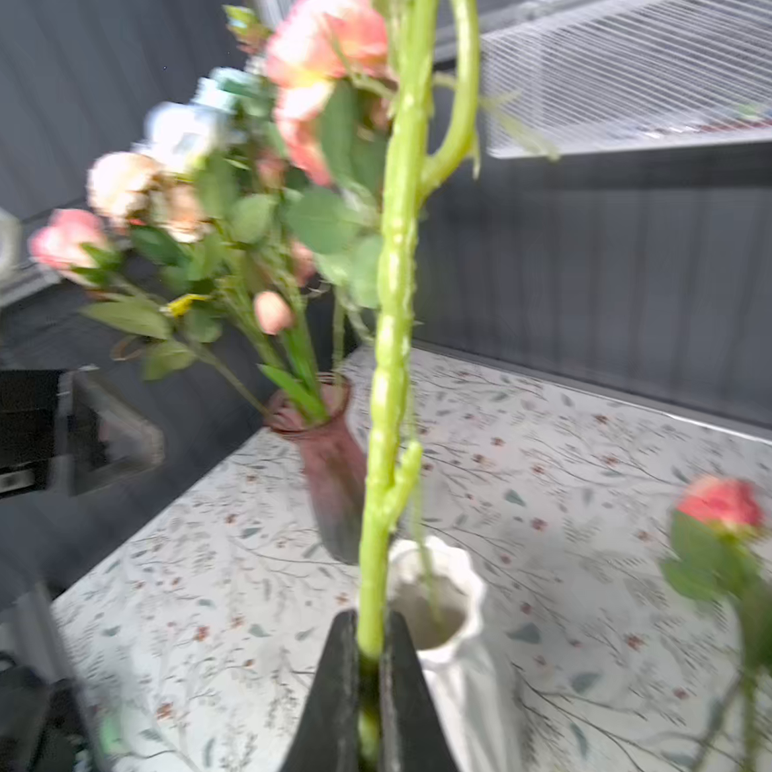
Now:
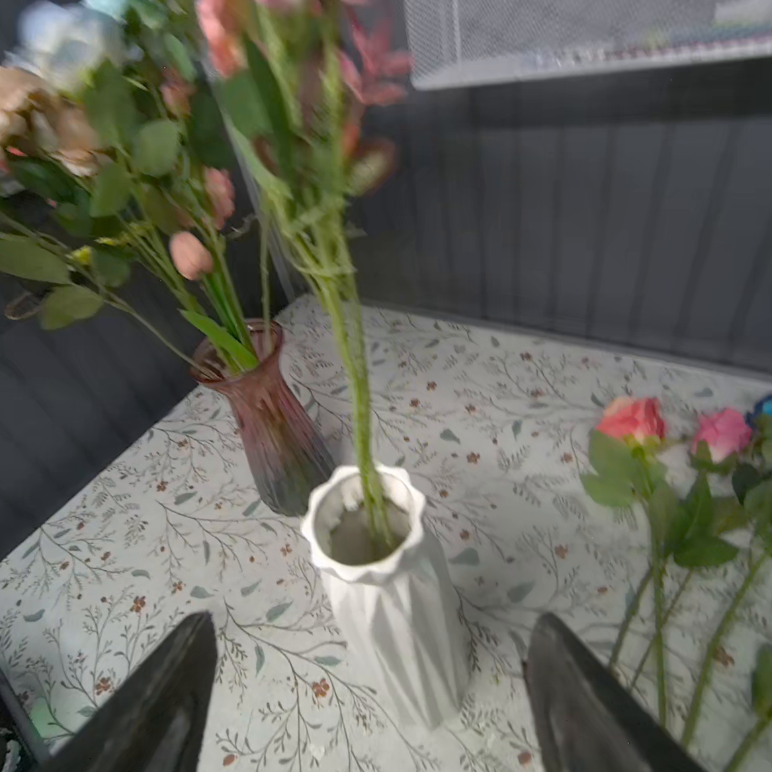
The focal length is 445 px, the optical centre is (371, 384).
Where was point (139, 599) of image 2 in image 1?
[203, 629]
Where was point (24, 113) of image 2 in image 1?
[146, 192]
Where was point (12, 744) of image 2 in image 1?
[82, 755]
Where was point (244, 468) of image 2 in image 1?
[307, 508]
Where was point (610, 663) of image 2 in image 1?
out of view
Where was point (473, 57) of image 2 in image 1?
[554, 125]
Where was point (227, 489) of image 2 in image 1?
[289, 528]
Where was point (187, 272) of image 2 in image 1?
[269, 328]
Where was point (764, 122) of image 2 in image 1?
out of view
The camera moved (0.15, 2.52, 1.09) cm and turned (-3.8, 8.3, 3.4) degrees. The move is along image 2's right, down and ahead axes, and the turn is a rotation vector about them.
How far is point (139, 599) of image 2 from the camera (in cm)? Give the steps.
In image 1: (203, 629)
Lens distortion: small, but non-square pixels can throw off triangulation
Estimated depth ≈ 51.7 cm
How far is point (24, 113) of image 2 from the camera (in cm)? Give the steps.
In image 1: (146, 192)
Lens distortion: small, but non-square pixels can throw off triangulation
Estimated depth ≈ 36.1 cm
